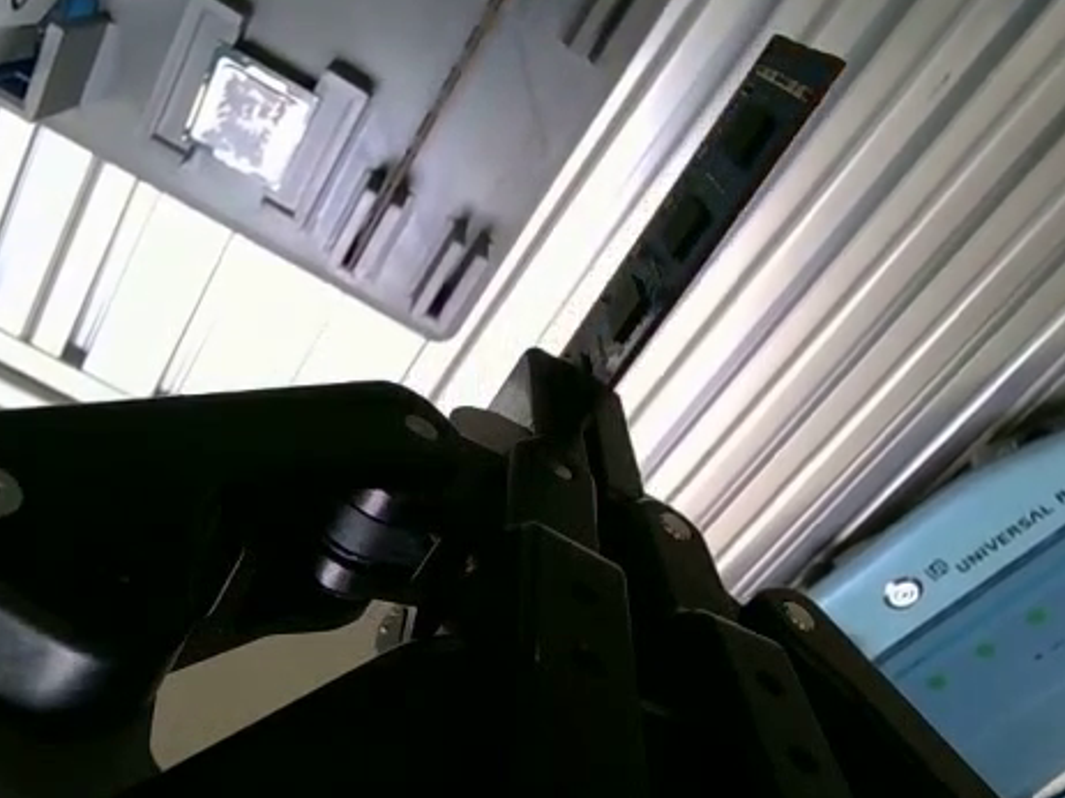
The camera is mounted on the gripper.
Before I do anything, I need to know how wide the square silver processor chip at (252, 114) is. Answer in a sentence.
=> The square silver processor chip at (252, 114) has a width of 36 millimeters.
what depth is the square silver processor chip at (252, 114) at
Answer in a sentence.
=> The depth of the square silver processor chip at (252, 114) is 314 millimeters.
